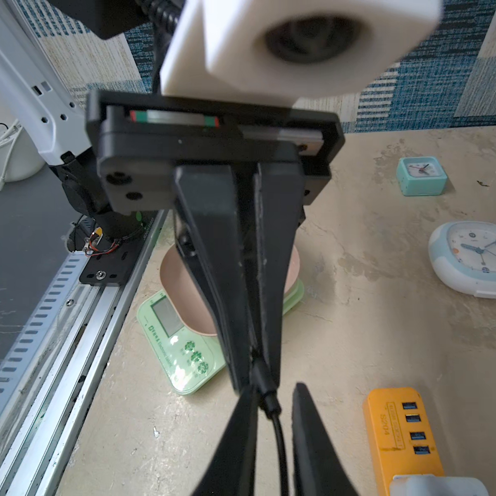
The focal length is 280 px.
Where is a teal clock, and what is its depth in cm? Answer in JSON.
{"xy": [422, 176], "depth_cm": 44.5}
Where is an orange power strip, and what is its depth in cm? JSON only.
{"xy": [397, 422], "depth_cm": 24.8}
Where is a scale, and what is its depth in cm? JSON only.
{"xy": [190, 357], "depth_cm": 30.9}
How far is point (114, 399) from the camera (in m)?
0.310
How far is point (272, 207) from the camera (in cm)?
10.9
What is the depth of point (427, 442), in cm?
23.9
